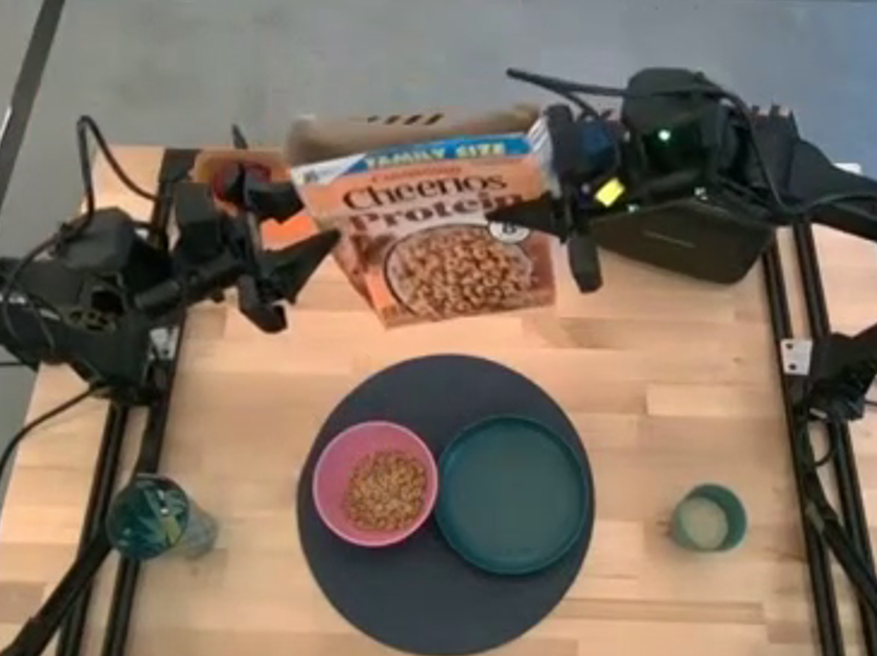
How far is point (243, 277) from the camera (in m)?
0.658
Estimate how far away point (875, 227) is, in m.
0.641
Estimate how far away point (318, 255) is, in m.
0.691
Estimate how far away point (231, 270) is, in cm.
69.8
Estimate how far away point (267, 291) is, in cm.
67.2
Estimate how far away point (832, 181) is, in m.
0.635
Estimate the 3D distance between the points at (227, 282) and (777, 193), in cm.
48.7
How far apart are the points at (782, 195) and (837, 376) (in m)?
0.370
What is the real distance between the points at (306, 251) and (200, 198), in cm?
9.9
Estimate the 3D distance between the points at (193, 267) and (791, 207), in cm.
52.0
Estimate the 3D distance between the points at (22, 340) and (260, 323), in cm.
37.0
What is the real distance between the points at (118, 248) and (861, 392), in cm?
81.6
